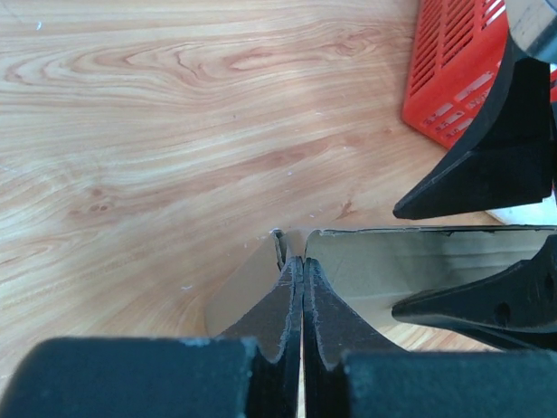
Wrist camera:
How much reach is still needed along the approach axis to get level with the cardboard at 382,262? Reply in plain English.
Close to 12 mm.
In this wrist-cam shot, is the cardboard at 382,262 right of the fingers? (Y/N)
Y
